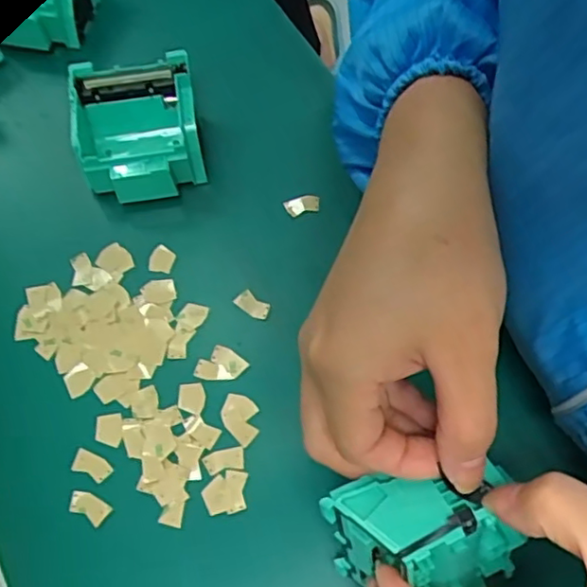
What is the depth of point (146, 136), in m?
0.356
